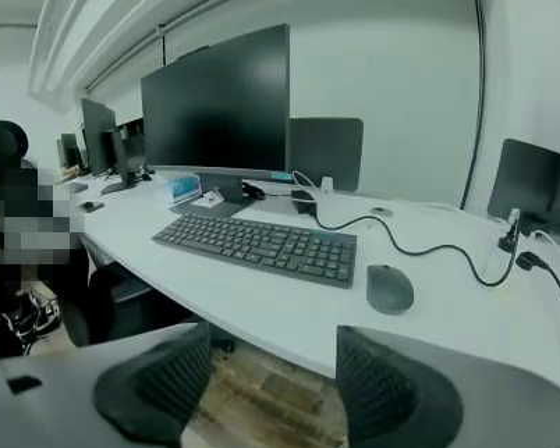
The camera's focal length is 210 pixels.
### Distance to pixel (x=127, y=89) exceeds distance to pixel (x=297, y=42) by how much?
670 millimetres

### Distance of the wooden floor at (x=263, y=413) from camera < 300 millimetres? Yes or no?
No

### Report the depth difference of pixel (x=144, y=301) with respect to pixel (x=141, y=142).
-642 millimetres

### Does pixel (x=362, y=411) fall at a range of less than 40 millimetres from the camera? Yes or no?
No

